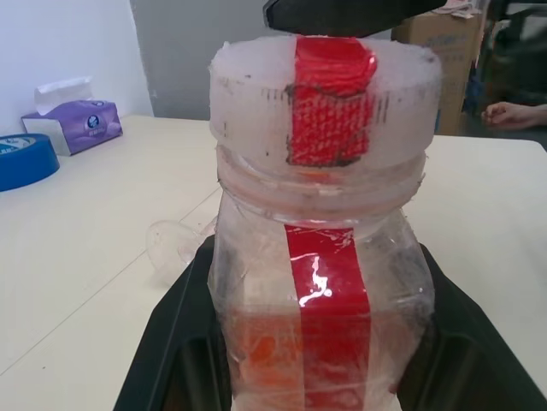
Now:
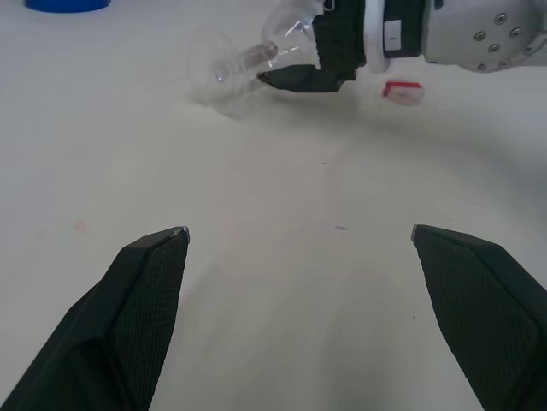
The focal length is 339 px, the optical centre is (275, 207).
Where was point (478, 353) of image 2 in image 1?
on the gripper
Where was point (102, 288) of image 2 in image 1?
on the gripper
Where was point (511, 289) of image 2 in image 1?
on the gripper
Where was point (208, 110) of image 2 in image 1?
hidden
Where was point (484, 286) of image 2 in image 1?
on the gripper
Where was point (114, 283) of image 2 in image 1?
on the gripper
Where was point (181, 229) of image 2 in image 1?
on the gripper
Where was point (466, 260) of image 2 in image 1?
on the gripper
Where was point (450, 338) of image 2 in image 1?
on the gripper
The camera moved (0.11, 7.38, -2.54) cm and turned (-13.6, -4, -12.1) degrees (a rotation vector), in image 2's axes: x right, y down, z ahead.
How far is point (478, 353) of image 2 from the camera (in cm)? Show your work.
Same point in image 1: it moves with the camera, so can't triangulate
Estimated depth ≈ 7.2 cm
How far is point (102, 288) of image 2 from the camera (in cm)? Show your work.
Same point in image 1: it moves with the camera, so can't triangulate
Estimated depth ≈ 6.6 cm
